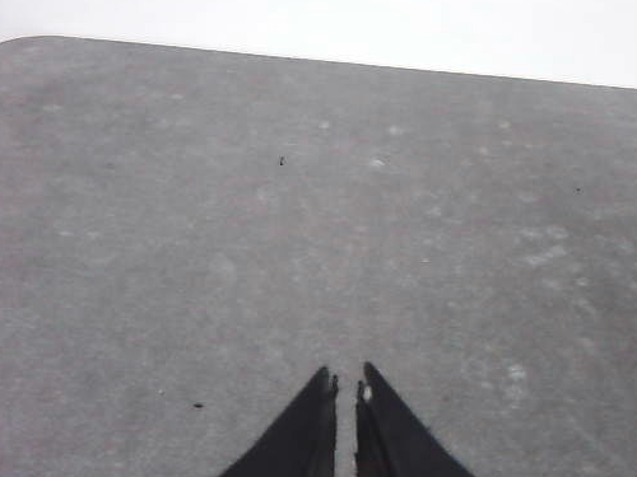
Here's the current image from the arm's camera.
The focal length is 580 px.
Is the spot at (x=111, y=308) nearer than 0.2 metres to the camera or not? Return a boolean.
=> false
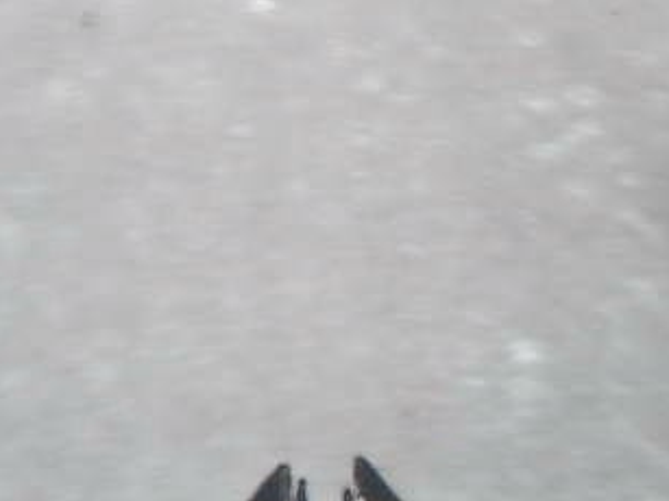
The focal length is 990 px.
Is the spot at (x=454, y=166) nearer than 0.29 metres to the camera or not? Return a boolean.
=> false
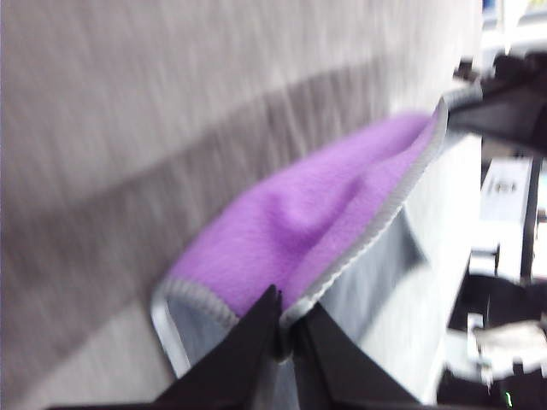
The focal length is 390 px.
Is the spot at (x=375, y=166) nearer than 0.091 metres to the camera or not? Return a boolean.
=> false
